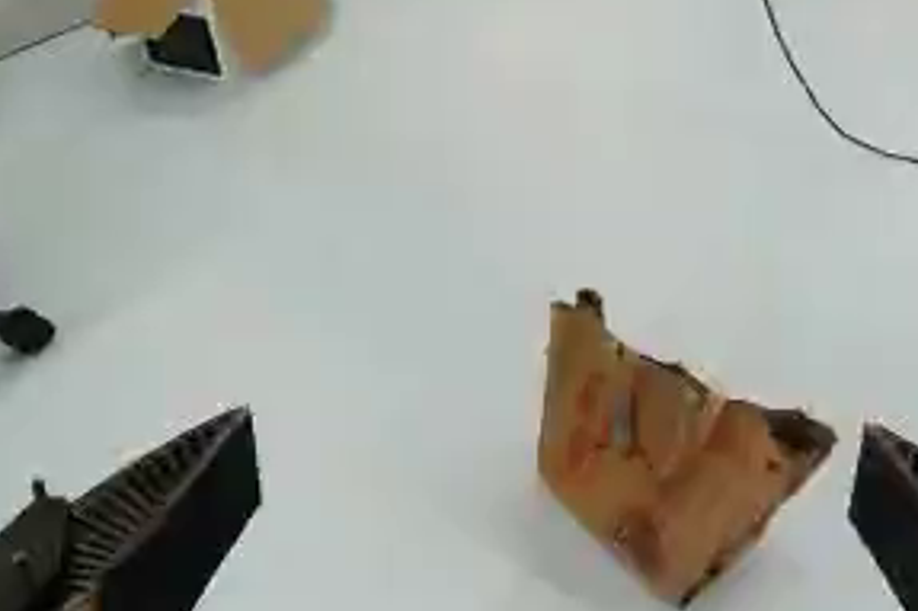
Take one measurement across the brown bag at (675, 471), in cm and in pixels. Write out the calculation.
True size ~ 31.6 cm
Endpoints: (546, 398), (765, 523)
Size in pixels = sqrt((765 - 546)**2 + (523 - 398)**2) = 252 px
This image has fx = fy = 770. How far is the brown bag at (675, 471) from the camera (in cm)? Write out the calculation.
Depth = focal length * true size / size in pixels = 770 * 31.6 / 252 = 96.6 cm
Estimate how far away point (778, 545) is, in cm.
106.1
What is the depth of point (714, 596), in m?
1.001
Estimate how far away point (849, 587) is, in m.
1.018
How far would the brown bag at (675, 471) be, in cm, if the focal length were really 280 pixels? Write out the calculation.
Depth = focal length * true size / size in pixels = 280 * 31.6 / 252 = 35.1 cm
